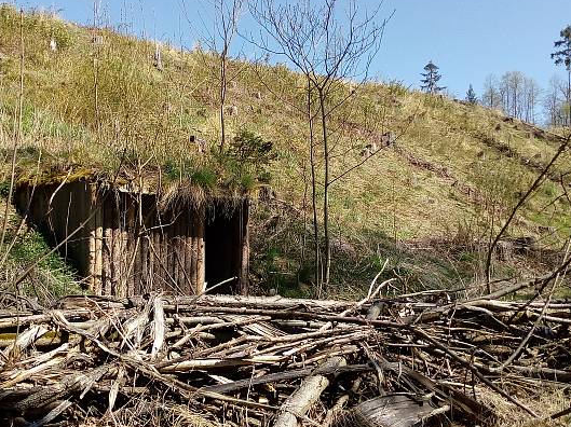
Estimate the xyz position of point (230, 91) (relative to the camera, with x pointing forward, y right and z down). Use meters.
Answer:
(17.86, -1.69, -3.73)

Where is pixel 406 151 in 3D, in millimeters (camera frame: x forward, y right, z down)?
(18922, 3835, -1975)

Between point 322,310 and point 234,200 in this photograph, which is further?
point 234,200

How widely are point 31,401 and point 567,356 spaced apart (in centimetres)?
408

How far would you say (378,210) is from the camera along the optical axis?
552 inches

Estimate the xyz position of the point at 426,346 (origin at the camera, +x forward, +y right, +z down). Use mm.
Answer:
(4345, 1034, 979)

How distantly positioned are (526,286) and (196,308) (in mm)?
2884

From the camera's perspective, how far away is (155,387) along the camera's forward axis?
11.4ft

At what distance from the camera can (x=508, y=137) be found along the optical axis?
75.5 feet

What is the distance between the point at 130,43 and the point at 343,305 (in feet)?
43.6

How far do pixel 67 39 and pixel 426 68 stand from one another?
5002cm

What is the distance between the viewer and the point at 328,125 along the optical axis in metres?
17.6

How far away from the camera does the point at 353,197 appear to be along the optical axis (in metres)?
14.2

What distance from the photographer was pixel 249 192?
28.2 feet

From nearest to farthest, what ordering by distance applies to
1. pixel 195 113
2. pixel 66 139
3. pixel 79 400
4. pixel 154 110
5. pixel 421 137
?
1. pixel 79 400
2. pixel 66 139
3. pixel 154 110
4. pixel 195 113
5. pixel 421 137

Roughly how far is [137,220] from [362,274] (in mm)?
4359

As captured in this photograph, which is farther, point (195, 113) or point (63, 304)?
point (195, 113)

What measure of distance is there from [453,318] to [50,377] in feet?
10.5

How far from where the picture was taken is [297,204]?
41.5 ft

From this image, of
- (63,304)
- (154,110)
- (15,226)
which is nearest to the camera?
(63,304)

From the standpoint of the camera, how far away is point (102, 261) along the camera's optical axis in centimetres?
741

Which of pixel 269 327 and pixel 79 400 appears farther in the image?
pixel 269 327

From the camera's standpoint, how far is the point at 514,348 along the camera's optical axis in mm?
4800
